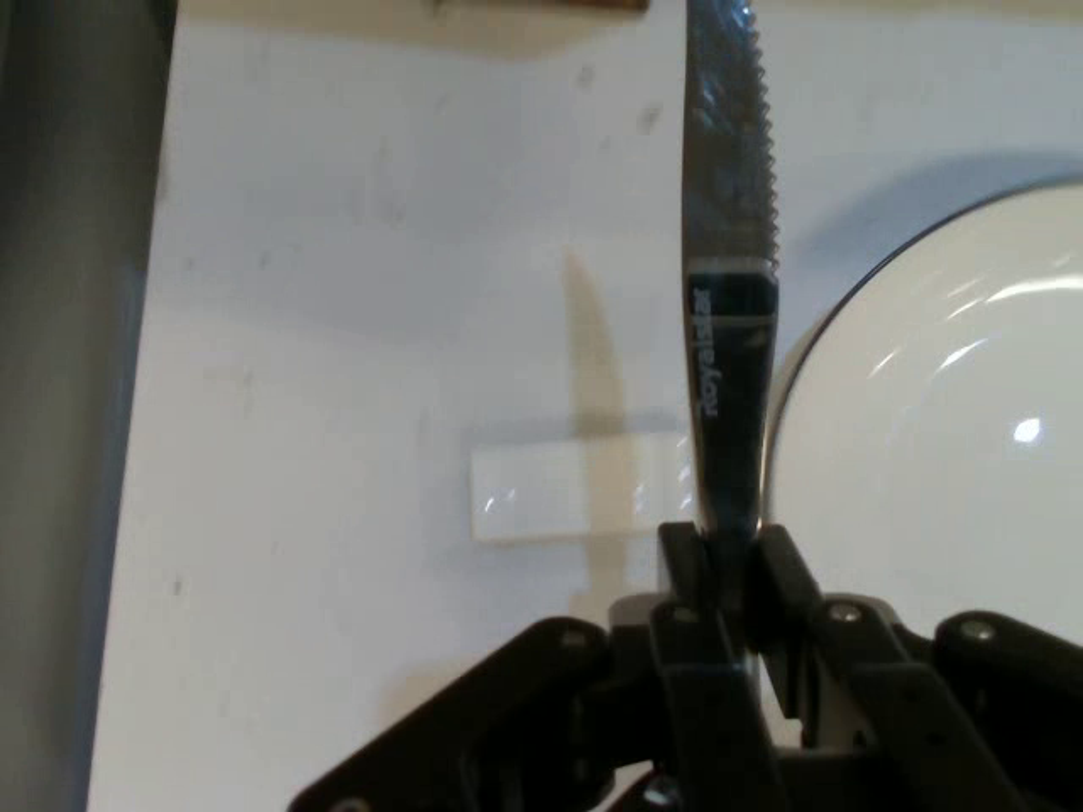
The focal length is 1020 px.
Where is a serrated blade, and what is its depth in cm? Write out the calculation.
Location: (731, 288)
Endpoints: (684, 301), (777, 299)
Span in pixels = √((777 - 684)² + (301 - 299)²) = 93 px
Physical span ≈ 1.5 cm
Depth = focal length · physical span / span in pixels = 1020 · 1.5 / 93 = 16.5 cm
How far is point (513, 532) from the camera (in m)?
0.340
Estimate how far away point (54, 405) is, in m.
0.387
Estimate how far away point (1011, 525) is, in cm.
31.5
